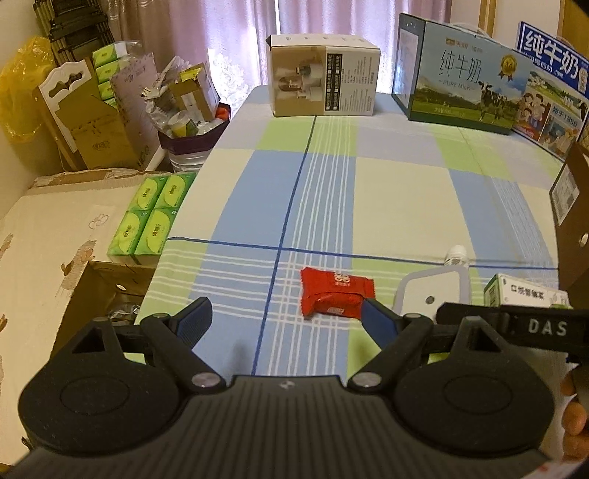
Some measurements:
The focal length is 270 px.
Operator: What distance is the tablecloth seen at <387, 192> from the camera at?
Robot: about 32.4 cm
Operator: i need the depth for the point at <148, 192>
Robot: about 62.8 cm
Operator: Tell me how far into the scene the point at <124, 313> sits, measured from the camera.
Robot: about 50.6 cm
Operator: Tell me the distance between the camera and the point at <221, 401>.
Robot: about 5.2 cm
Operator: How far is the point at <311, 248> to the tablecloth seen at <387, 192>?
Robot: about 13.0 cm
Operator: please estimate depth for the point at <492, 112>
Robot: about 40.5 cm
